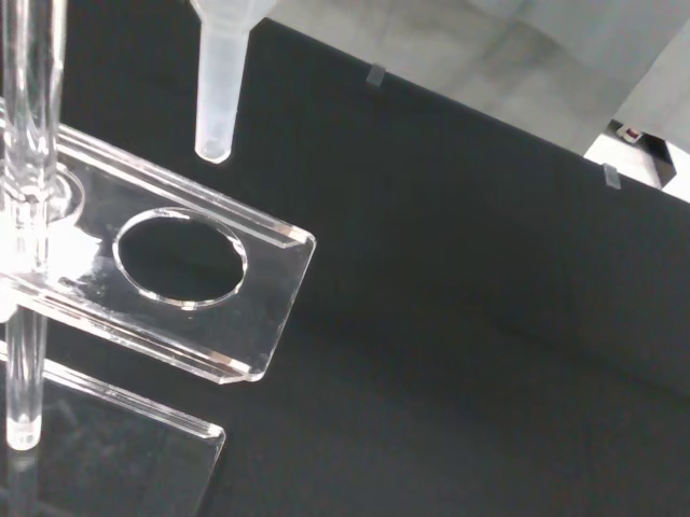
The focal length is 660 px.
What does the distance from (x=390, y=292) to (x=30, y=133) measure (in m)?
0.366

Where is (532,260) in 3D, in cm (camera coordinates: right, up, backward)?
(17.9, -0.1, -64.1)

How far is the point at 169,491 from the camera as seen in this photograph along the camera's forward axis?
0.369 m

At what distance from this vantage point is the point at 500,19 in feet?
3.334

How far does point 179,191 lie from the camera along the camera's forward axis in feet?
0.848

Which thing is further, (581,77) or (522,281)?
(581,77)

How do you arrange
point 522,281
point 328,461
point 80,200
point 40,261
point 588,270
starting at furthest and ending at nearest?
point 588,270, point 522,281, point 328,461, point 80,200, point 40,261

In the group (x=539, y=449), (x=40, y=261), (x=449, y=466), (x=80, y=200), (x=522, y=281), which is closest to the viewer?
(x=40, y=261)

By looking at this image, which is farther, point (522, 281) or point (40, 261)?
point (522, 281)

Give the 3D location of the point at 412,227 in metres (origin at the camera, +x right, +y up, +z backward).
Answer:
(0.059, 0.029, -0.607)

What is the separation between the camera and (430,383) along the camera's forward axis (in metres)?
0.490

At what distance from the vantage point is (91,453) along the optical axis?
0.367 m

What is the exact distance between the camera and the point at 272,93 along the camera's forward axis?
0.673 metres

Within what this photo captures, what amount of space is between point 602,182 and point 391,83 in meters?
0.280

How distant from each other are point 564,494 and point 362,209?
11.24 inches

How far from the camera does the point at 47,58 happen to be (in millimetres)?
192

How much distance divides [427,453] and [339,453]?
0.212ft

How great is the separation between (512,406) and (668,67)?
2.844 feet

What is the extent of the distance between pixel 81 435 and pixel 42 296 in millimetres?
187

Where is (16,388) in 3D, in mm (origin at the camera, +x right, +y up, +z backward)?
(-157, -61, -315)

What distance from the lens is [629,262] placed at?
2.297 feet

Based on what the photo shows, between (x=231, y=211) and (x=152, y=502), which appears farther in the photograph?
(x=152, y=502)

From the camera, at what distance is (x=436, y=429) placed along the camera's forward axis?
46.4 centimetres
